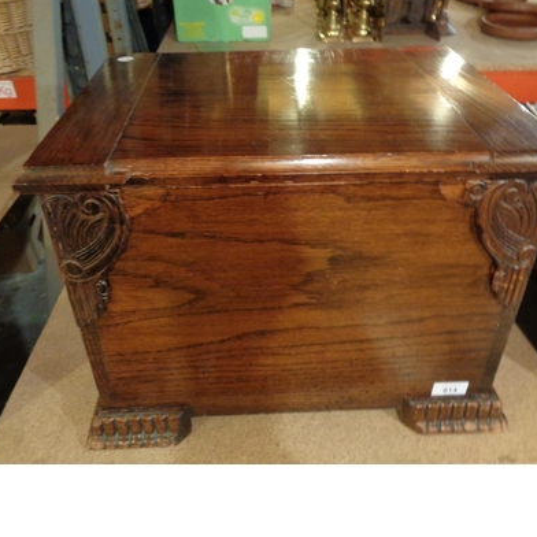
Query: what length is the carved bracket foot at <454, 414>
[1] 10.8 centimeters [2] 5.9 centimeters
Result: [1]
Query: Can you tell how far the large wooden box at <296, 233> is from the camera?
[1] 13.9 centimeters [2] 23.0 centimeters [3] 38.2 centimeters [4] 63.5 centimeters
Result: [4]
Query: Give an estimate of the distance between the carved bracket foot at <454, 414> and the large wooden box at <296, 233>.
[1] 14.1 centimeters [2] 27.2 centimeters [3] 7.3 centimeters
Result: [2]
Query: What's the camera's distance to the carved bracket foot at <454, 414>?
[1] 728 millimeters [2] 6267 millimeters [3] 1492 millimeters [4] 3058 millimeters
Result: [1]
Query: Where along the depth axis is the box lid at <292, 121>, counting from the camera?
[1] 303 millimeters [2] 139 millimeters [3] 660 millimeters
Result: [3]
